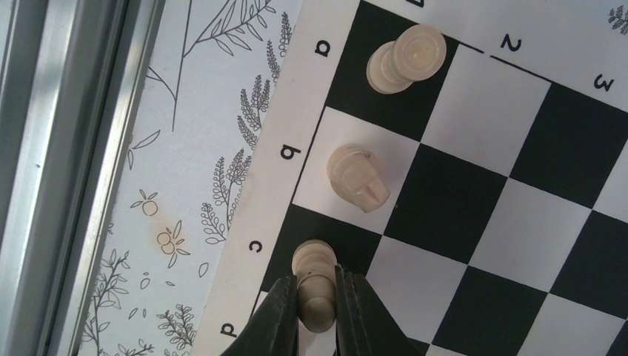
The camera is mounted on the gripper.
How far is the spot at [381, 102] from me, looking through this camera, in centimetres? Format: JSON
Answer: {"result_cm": 11.3}
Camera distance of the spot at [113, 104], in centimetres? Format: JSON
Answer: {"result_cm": 11.1}
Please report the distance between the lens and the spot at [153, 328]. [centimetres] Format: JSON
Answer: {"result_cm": 12.6}
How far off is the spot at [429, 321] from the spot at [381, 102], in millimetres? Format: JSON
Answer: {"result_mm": 89}
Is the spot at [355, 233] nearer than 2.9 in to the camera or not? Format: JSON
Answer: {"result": false}
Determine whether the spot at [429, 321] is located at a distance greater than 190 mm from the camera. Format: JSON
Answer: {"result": false}
